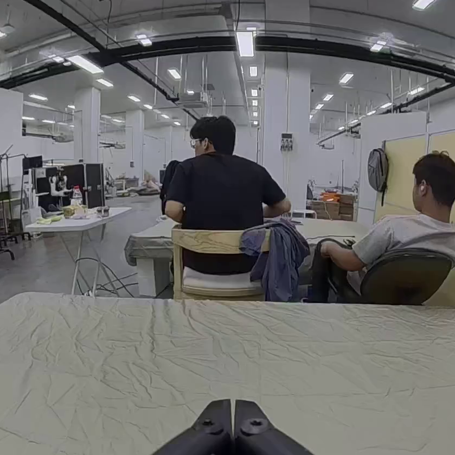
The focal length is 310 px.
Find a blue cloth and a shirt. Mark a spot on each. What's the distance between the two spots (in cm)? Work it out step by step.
Blue cloth: at (276, 269), depth ≈ 125.1 cm
Shirt: at (222, 191), depth ≈ 130.6 cm
Offset across the image ≈ 40.8 cm
Depth offset = 130.6 − 125.1 = 5.5 cm
Distance = √(offset across the image² + depth offset²) = √(40.8² + 5.5²) = 41.2 cm
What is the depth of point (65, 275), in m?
2.823
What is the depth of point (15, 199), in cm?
423.8
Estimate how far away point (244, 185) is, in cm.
133.9
